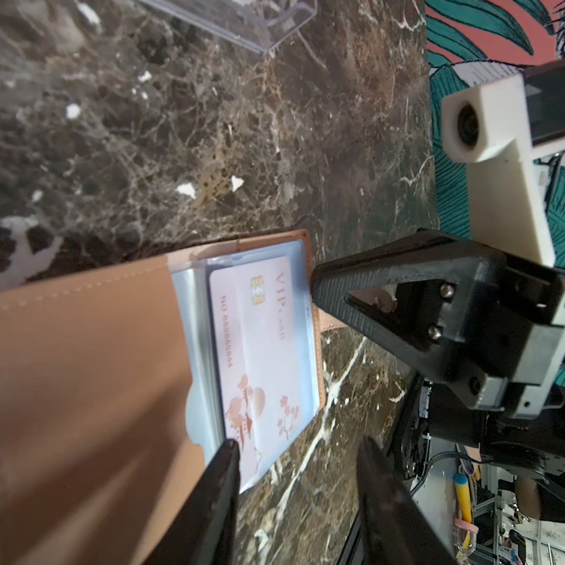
The lateral move that lines the hand up with the tan card holder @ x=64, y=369 is 2 inches to the left.
